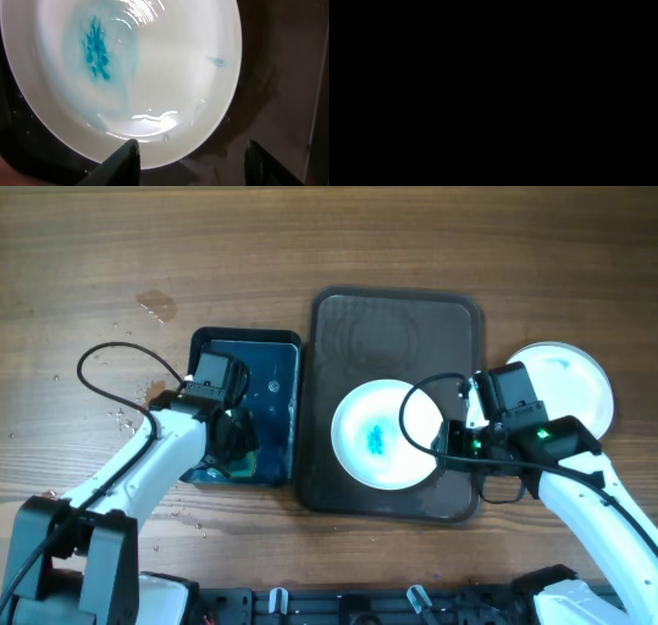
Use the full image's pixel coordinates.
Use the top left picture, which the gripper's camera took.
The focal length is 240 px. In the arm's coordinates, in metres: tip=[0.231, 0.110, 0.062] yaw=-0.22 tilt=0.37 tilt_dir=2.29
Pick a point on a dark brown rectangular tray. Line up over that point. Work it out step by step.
Dark brown rectangular tray: pixel (291, 40)
Going straight down, the gripper lands at: (222, 96)
Error right in the image ≈ 0.039 m
Error up in the image ≈ 0.036 m
Image right, in the arm's axes = (cos(yaw), sin(yaw)) = (cos(-0.22), sin(-0.22)) = (0.976, -0.218)
Image up, in the arm's axes = (-sin(yaw), cos(yaw)) = (0.218, 0.976)
Move = error right · image right + error up · image up = 0.039 · (0.976, -0.218) + 0.036 · (0.218, 0.976) = (0.046, 0.027) m
New position = tip + move = (0.231, 0.110) + (0.046, 0.027) = (0.277, 0.137) m
Distance to move = √(0.046² + 0.027²) = 0.053 m
Lined up to begin with (within 0.02 m)? 0.053 ≥ 0.02, so no
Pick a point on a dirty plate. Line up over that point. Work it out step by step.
Dirty plate: pixel (180, 55)
Going straight down, the gripper lands at: (222, 96)
Error right in the image ≈ -0.031 m
Error up in the image ≈ 0.023 m
Image right, in the arm's axes = (cos(yaw), sin(yaw)) = (cos(-0.22), sin(-0.22)) = (0.976, -0.218)
Image up, in the arm's axes = (-sin(yaw), cos(yaw)) = (0.218, 0.976)
Move = error right · image right + error up · image up = -0.031 · (0.976, -0.218) + 0.023 · (0.218, 0.976) = (-0.025, 0.029) m
New position = tip + move = (0.231, 0.110) + (-0.025, 0.029) = (0.206, 0.139) m
Distance to move = √((-0.025)² + 0.029²) = 0.038 m
Lined up to begin with (within 0.02 m)? 0.038 ≥ 0.02, so no
